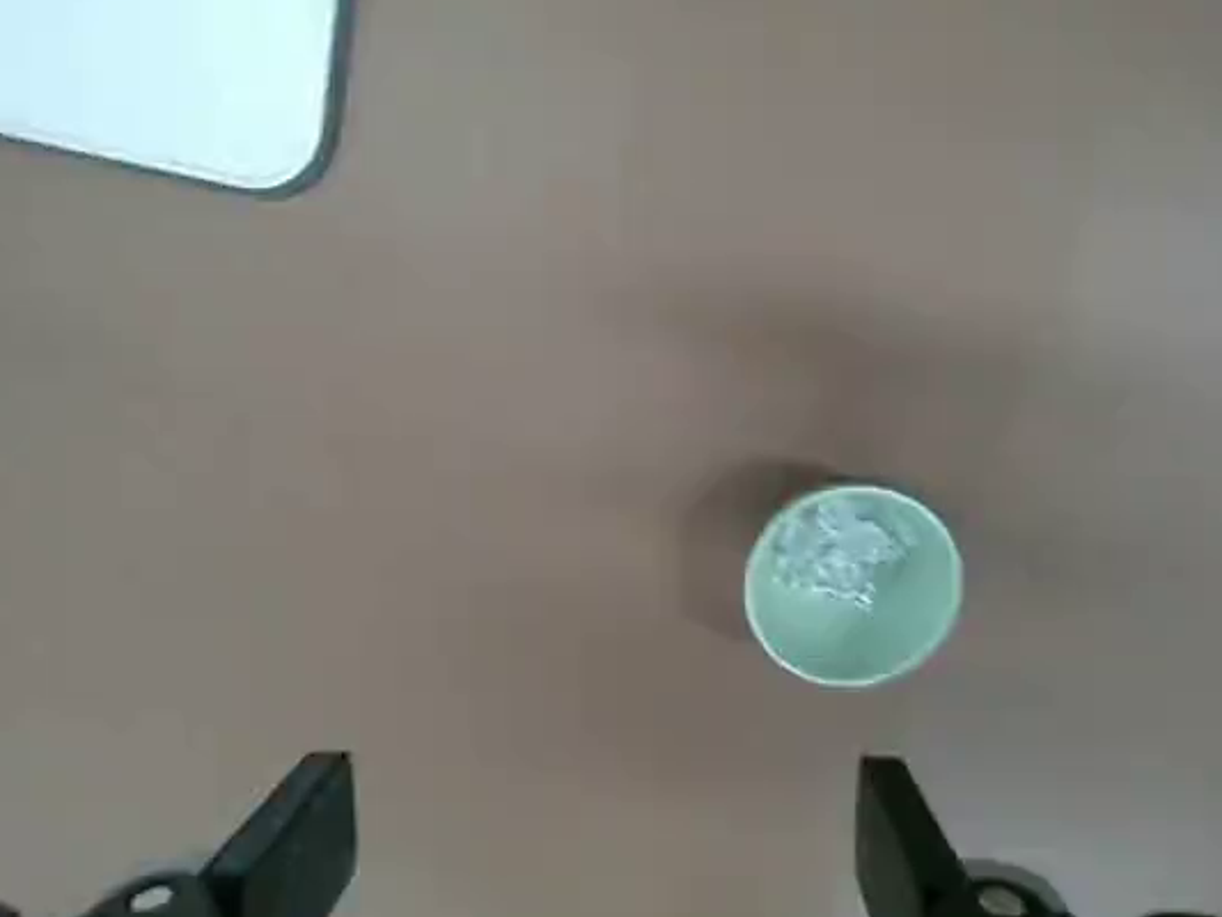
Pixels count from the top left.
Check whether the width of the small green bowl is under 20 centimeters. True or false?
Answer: true
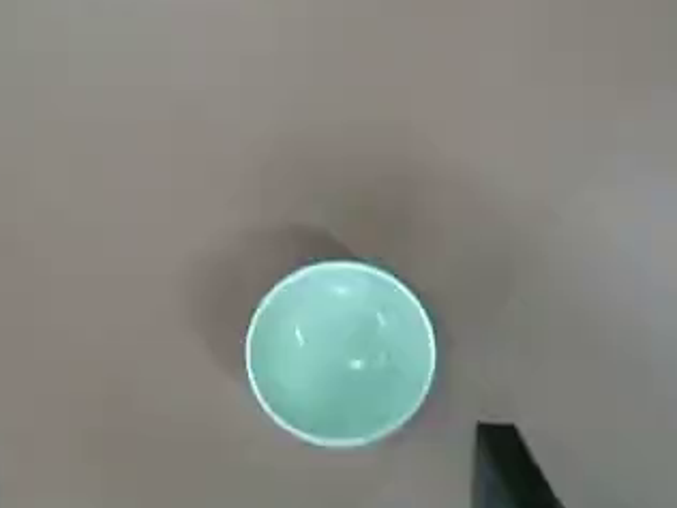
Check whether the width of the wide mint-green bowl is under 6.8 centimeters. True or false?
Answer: false
